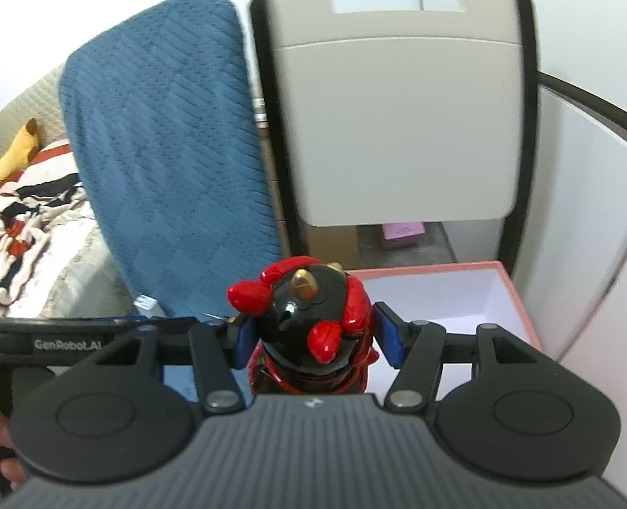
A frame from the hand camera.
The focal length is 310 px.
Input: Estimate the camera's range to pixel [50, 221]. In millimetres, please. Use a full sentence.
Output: Pixel [50, 221] has a depth from the camera of 604 millimetres.
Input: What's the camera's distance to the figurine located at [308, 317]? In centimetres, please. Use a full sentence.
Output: Along the camera's viewing axis, the figurine located at [308, 317] is 11.0 centimetres out.
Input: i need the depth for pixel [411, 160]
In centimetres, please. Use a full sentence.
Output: The distance between the lens and pixel [411, 160] is 35.3 centimetres.
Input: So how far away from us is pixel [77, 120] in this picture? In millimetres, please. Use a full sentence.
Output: Pixel [77, 120] lies at roughly 370 millimetres from the camera.
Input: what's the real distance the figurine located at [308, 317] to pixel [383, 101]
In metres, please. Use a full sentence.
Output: The vector from the figurine located at [308, 317] to pixel [383, 101] has a length of 0.297 metres.
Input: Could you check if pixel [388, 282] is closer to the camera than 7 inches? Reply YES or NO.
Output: NO
